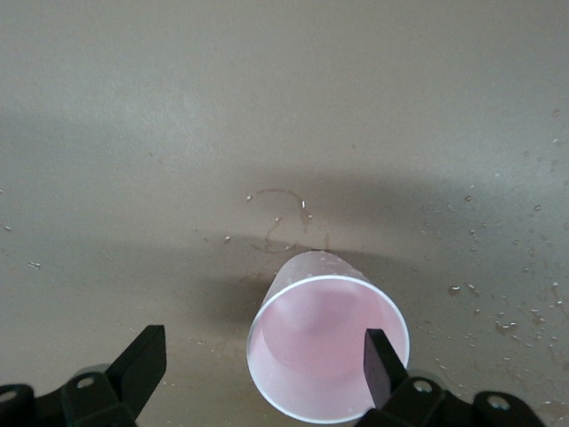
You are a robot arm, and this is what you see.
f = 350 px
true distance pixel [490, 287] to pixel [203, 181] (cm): 21.5
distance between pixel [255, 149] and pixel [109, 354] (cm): 18.3
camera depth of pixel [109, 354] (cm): 25.0
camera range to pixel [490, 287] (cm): 24.4
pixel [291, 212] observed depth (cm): 23.3
